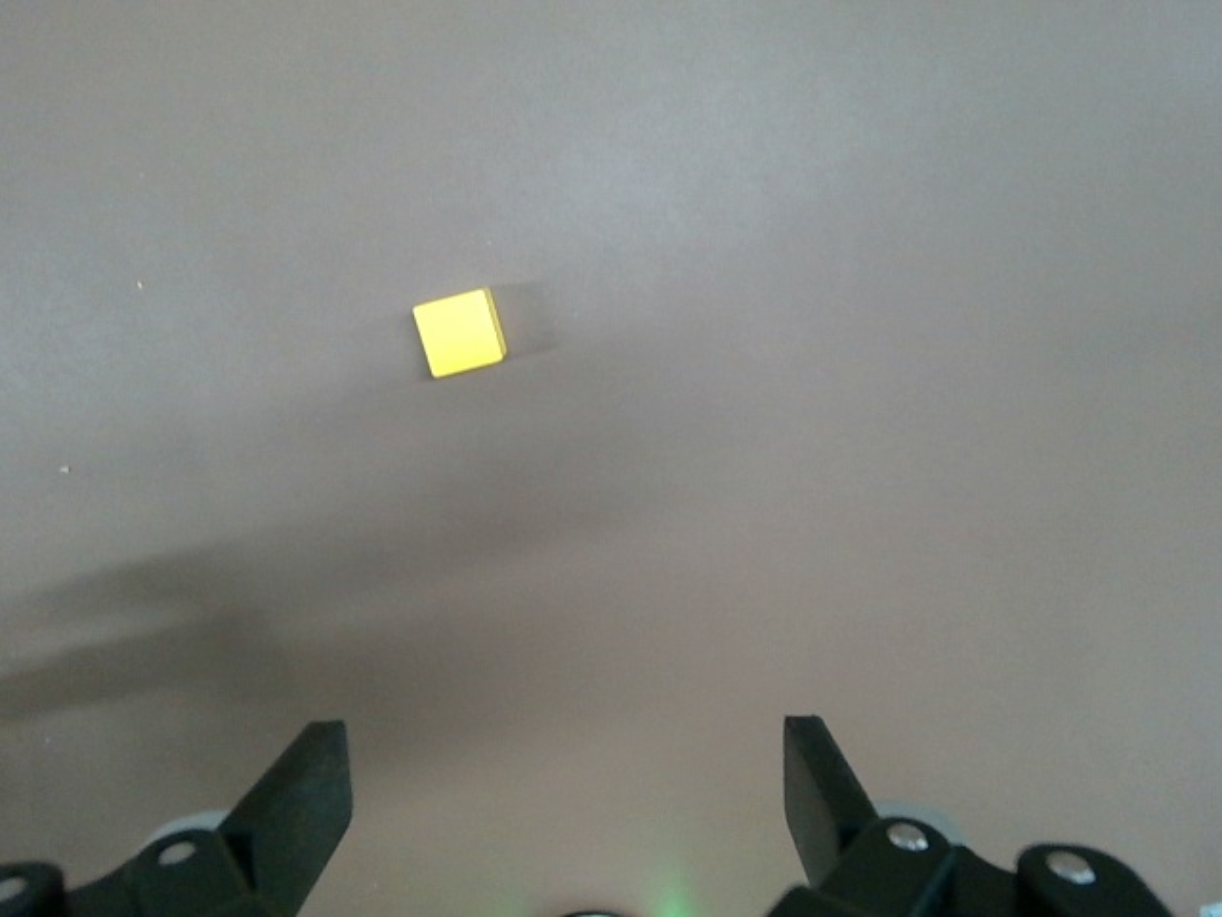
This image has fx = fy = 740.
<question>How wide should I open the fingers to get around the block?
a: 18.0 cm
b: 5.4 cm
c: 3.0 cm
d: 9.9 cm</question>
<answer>b</answer>
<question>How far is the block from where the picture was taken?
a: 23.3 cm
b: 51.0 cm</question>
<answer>b</answer>
